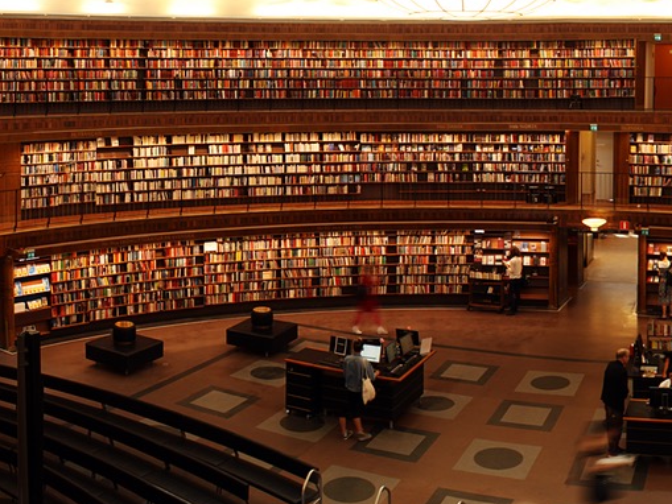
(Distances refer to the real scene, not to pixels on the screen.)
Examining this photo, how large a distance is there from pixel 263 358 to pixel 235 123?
3940 millimetres

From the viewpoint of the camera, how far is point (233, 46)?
1907 centimetres

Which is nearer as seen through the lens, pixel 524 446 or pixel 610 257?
pixel 524 446

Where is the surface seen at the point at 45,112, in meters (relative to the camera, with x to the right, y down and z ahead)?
(-4.08, -1.97, 18.04)

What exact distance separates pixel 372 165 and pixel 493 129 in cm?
203

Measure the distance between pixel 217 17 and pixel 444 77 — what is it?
3.61 m

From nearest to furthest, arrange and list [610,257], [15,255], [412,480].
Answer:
1. [412,480]
2. [15,255]
3. [610,257]

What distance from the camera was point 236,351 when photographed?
16.5 meters

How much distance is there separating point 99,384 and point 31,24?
5.29 meters

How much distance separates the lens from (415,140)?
768 inches

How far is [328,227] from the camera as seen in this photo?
18.6 m

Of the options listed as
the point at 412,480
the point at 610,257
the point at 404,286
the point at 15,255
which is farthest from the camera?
the point at 610,257

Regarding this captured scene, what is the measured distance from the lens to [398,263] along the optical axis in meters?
19.3

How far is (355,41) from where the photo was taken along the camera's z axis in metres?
19.3

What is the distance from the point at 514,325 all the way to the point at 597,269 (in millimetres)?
5148

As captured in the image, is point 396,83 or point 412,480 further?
point 396,83

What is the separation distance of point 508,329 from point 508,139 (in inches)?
138

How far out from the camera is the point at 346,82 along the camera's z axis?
19.5 metres

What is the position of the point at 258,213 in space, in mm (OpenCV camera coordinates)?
(-1118, -566, 18219)

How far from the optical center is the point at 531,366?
1547cm

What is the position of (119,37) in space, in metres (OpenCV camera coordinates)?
(-3.02, -3.02, 17.85)

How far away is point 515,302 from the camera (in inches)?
728

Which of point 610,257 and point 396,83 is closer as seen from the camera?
point 396,83
